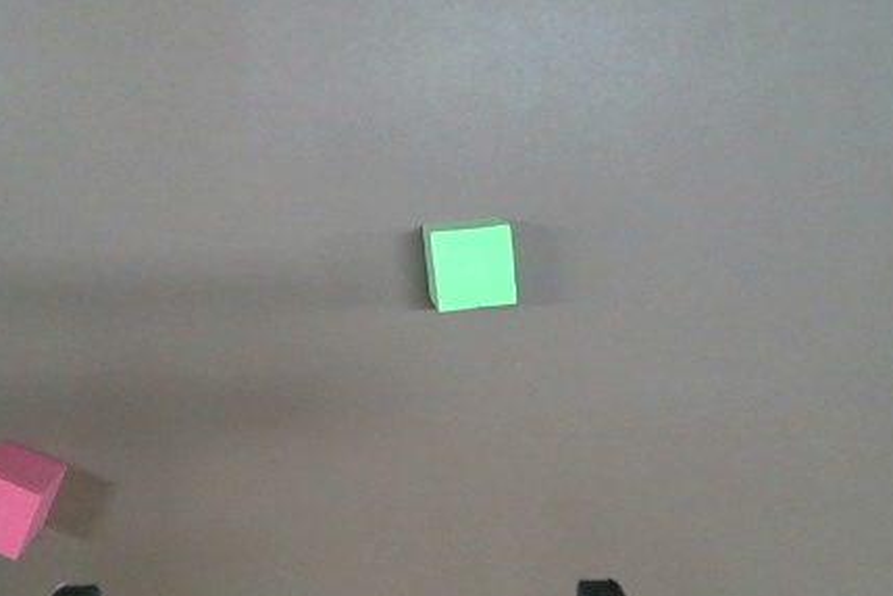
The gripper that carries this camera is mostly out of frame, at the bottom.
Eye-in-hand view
Where's the green cube relative to the claw, left or right?
A. right B. left
A.

up or down in the picture so the gripper points at the green cube
A. up B. down
A.

How far is it, along the gripper's heading, from the fingertips to the green cube?
A. 12.0 cm B. 43.2 cm C. 81.8 cm D. 22.8 cm
B.

